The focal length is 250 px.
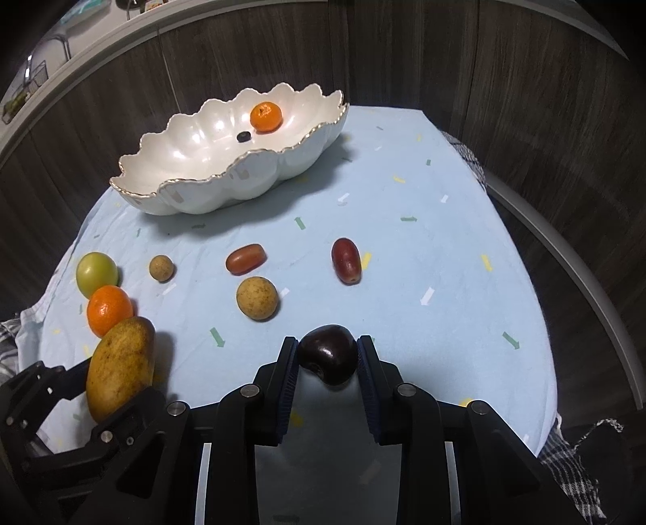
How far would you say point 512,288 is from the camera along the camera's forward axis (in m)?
0.147

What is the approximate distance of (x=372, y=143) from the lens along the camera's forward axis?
0.280 metres

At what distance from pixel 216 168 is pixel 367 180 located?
0.610 feet

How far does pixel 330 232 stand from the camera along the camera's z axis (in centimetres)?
19.3

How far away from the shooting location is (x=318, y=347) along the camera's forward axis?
0.108m

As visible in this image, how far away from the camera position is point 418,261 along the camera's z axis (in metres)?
0.170

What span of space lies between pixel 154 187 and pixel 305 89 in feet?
0.794

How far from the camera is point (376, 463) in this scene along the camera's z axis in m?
0.099

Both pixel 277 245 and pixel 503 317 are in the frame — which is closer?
pixel 503 317

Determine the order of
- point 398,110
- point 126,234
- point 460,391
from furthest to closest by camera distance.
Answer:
point 398,110 → point 126,234 → point 460,391

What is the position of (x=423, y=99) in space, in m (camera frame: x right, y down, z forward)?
(0.186, -0.343, 0.361)

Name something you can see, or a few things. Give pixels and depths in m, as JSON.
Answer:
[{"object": "dark cherry", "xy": [328, 354], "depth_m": 0.106}]

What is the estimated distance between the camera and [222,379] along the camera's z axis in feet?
0.429

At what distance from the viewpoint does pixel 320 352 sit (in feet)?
0.352

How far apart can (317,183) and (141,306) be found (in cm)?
19.9

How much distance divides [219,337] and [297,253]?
0.083 metres

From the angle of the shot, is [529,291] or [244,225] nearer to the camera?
[529,291]

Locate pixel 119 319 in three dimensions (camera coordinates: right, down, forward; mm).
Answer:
(-155, 31, 136)
